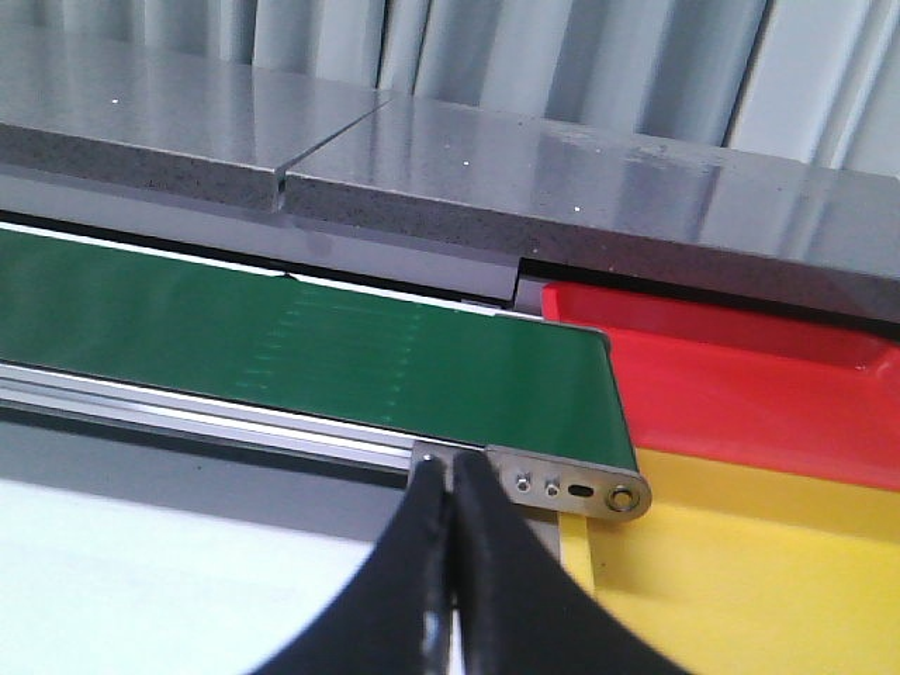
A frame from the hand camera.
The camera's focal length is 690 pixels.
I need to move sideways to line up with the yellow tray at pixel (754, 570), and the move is 0.16 meters right.
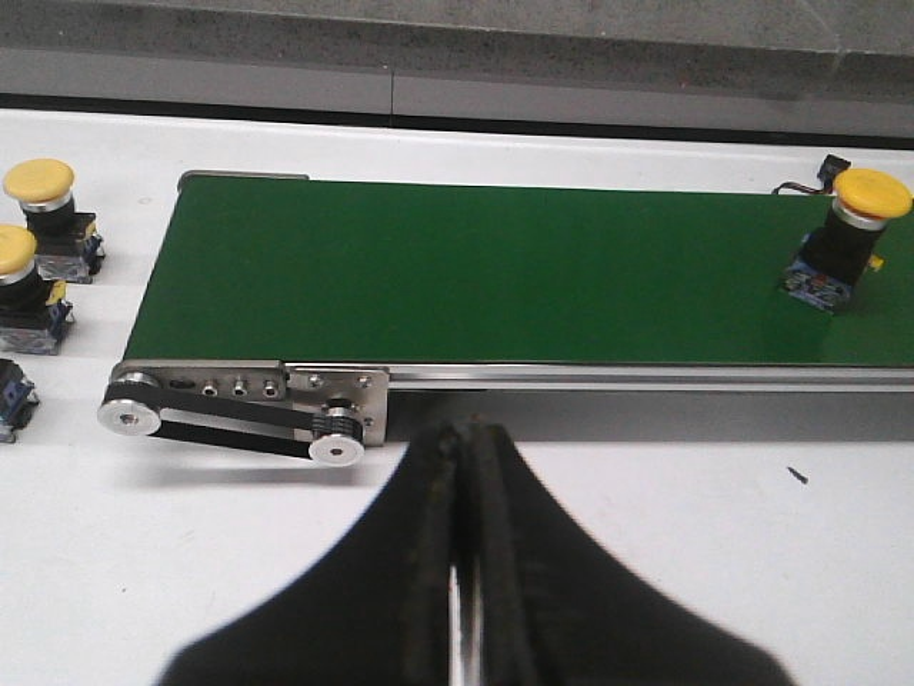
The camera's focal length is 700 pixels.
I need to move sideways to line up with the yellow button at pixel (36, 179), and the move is 0.24 meters left.
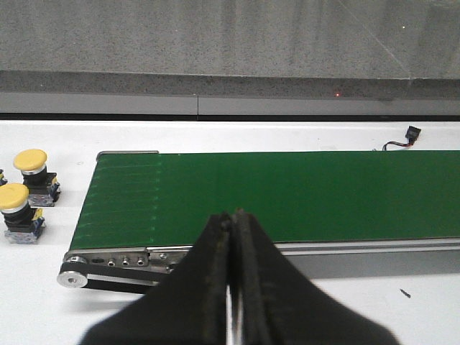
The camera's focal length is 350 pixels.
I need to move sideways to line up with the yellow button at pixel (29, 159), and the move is 0.24 meters left.
